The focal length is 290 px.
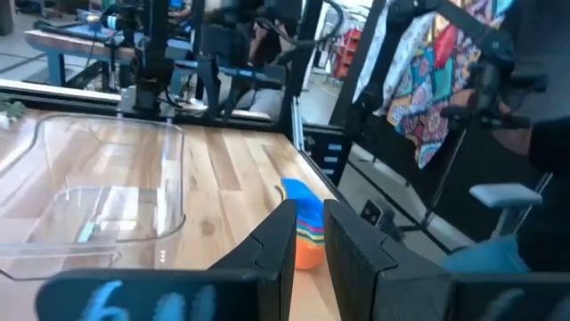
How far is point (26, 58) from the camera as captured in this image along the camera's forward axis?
3.610 meters

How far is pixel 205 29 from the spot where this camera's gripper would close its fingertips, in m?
0.376

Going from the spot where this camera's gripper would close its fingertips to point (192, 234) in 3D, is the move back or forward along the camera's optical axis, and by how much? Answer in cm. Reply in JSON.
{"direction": "forward", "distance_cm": 27.4}

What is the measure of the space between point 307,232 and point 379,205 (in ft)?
0.569

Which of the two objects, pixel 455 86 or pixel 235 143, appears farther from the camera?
pixel 455 86

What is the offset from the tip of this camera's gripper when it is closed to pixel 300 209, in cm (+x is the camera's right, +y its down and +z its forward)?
(0.8, 4.1, 26.9)

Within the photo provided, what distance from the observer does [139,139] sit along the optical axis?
23.43 inches

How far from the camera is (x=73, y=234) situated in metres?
0.334

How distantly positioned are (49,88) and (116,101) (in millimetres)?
167

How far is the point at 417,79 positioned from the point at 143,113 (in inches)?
103.66

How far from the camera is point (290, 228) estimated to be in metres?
0.079

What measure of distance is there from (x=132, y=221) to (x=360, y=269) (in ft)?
1.259

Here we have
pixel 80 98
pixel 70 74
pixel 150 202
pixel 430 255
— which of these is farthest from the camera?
pixel 430 255

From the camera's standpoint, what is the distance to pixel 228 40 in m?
0.404

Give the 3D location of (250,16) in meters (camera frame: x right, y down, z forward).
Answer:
(-0.053, -0.212, 0.416)

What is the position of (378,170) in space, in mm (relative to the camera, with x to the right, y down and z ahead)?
(956, 81, 3030)

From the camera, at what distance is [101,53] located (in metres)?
1.506

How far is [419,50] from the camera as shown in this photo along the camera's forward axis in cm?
273.2

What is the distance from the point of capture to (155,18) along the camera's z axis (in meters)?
0.600

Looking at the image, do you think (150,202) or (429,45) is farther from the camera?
(429,45)

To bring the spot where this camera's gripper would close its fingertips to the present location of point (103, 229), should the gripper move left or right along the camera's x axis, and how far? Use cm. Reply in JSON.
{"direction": "left", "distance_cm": 23.7}

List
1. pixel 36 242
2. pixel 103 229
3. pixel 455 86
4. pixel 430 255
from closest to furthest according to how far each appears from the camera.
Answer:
pixel 36 242, pixel 103 229, pixel 430 255, pixel 455 86

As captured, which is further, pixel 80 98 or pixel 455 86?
pixel 455 86

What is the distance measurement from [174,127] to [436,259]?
5.939 ft

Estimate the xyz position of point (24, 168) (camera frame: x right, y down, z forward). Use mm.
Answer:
(-394, 8, 428)

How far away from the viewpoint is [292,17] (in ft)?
1.336

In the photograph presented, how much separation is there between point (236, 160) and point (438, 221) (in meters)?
2.151
